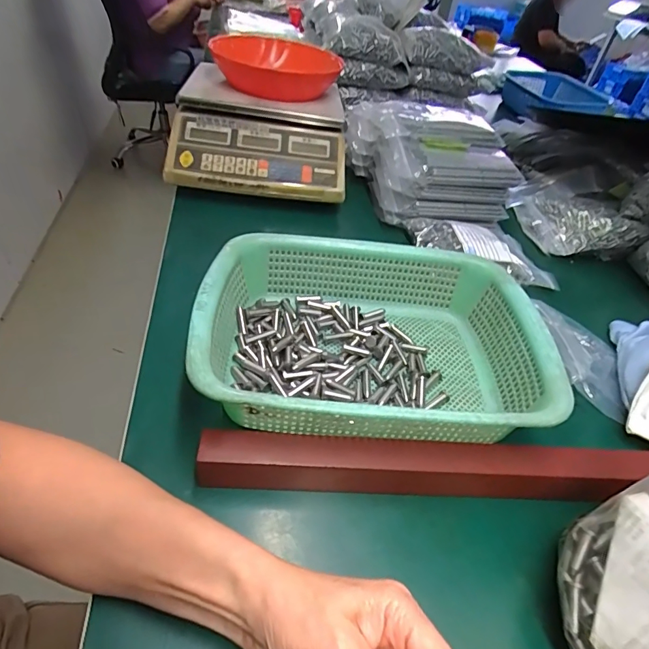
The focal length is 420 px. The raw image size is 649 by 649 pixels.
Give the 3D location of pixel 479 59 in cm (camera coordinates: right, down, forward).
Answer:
(32.3, -55.2, 87.5)

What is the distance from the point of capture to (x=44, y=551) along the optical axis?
0.792ft

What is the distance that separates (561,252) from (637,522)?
17.99 inches

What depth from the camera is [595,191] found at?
693mm

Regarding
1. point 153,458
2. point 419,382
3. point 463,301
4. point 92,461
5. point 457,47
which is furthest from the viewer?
point 457,47

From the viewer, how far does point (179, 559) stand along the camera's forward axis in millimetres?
230

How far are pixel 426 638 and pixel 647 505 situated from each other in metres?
0.171

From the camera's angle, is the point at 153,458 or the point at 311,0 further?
the point at 311,0

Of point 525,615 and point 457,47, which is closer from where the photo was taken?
point 525,615

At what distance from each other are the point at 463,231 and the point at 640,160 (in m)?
0.380

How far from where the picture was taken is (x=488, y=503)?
335 mm

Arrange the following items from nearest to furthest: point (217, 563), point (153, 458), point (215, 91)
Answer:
point (217, 563), point (153, 458), point (215, 91)

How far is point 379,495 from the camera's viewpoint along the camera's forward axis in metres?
0.328

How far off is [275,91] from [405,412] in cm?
54.1

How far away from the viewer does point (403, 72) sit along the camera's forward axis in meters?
0.871

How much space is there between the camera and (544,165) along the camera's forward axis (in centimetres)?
79.8

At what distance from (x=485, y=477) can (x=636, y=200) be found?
0.559 metres

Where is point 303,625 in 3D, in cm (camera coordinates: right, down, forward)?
(-0.9, 13.9, 19.4)

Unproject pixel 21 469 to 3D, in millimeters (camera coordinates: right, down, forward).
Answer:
(-178, 85, 247)

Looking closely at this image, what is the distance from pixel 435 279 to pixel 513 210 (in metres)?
0.372

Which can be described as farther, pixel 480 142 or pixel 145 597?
pixel 480 142

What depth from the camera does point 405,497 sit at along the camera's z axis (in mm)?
329

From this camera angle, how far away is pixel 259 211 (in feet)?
2.045
